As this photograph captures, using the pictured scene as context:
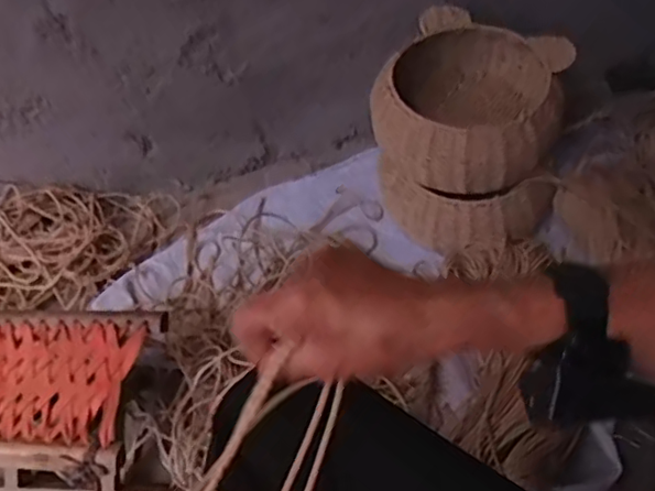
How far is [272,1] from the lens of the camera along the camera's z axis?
1107mm

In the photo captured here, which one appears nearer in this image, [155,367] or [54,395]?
[54,395]

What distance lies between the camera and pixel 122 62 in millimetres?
1137

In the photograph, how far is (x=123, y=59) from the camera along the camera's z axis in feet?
3.725

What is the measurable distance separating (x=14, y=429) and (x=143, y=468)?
215mm

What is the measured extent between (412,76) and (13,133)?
2.353ft

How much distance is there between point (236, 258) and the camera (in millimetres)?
1216

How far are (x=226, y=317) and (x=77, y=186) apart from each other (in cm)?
42.8

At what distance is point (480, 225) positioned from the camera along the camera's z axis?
1112 mm

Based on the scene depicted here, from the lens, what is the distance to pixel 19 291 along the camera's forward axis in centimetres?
119.8

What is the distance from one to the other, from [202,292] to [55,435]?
37.8cm

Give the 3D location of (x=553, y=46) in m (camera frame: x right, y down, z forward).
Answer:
(0.395, -0.347, 1.129)

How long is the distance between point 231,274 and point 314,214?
0.723ft

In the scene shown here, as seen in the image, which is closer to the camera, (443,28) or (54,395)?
(54,395)

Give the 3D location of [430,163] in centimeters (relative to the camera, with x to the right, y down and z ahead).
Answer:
(17.4, -13.6, 108.3)

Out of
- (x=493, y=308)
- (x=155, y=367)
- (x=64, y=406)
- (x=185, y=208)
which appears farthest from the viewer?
(x=185, y=208)

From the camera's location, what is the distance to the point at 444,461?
1.601ft

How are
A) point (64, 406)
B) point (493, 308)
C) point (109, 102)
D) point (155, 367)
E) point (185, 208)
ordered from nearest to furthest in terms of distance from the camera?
point (493, 308), point (64, 406), point (155, 367), point (109, 102), point (185, 208)

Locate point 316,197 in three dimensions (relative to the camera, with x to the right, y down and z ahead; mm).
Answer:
(-20, -96, 1325)

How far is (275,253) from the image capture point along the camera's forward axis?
1223 mm

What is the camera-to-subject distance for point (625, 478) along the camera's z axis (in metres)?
0.836

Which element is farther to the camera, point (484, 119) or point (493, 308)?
point (484, 119)

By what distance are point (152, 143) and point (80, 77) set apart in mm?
187
